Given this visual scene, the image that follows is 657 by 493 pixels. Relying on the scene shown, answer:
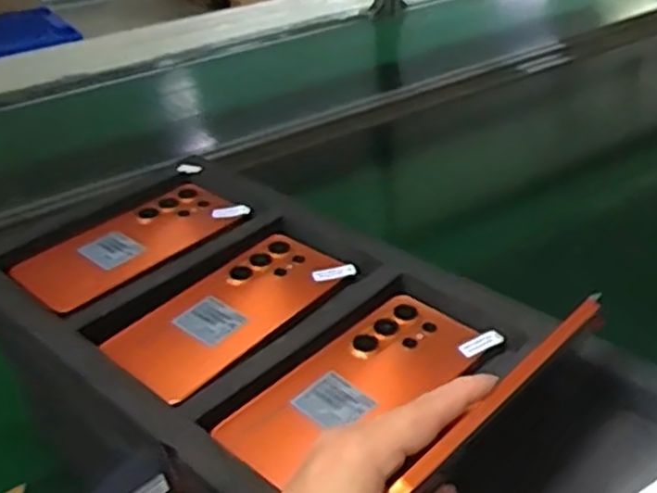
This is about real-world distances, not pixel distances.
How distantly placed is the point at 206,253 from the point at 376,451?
273 millimetres

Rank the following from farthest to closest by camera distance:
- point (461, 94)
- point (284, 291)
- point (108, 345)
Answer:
point (461, 94) → point (284, 291) → point (108, 345)

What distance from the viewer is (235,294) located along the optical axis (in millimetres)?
509

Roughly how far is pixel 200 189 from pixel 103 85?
890 mm

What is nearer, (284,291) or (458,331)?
(458,331)

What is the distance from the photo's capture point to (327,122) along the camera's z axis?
3.913 ft

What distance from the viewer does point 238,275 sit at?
0.516m

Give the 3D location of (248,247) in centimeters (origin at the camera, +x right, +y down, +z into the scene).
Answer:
(-5.9, 0.1, 54.6)

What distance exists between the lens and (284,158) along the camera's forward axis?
3.675ft

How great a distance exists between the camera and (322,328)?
0.463 metres

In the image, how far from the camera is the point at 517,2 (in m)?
2.034

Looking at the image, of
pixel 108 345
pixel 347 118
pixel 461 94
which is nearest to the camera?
pixel 108 345

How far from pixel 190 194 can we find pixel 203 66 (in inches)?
40.37

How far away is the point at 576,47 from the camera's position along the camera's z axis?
4.820ft

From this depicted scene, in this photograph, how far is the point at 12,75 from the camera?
145.6 cm

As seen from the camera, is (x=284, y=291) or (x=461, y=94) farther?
(x=461, y=94)

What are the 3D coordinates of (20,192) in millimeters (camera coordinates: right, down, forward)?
(-417, -73, 1007)

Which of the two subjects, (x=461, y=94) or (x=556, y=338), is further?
(x=461, y=94)

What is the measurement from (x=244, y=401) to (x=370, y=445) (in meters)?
0.144

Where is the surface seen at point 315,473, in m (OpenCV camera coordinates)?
(-0.005, 0.091, 0.298)

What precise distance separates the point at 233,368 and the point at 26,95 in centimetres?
109.6

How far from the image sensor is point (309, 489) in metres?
0.294

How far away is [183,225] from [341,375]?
205mm
